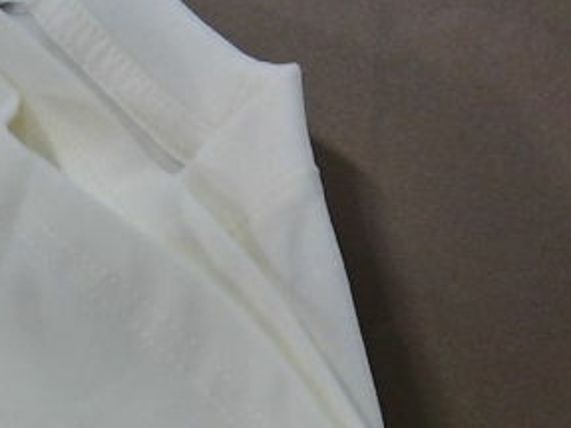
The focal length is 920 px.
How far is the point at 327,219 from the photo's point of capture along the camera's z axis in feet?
0.63

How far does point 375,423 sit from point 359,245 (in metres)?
0.05

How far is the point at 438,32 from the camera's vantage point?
0.681ft

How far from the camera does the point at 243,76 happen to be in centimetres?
21.5

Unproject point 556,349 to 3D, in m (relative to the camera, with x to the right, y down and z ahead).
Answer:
(0.057, 0.028, 0.191)

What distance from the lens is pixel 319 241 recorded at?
0.624 ft

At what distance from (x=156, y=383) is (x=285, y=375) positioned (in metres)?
0.04

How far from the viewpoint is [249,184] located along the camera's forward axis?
0.20 meters

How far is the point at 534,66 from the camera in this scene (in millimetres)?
200

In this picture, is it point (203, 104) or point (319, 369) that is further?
point (203, 104)

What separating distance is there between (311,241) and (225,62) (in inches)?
2.08

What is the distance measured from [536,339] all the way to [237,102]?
85 mm

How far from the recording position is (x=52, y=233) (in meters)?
0.22

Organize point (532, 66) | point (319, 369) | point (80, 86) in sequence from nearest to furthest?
1. point (319, 369)
2. point (532, 66)
3. point (80, 86)

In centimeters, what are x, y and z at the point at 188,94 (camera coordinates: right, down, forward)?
(-2.3, -2.7, 21.9)

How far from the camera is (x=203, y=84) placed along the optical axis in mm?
219

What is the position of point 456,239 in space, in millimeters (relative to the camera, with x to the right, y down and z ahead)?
(37, 6, 201)

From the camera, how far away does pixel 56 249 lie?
21.8 centimetres

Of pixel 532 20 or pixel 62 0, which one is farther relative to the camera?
pixel 62 0

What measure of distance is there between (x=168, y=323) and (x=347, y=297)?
44 mm

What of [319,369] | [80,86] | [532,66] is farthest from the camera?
[80,86]
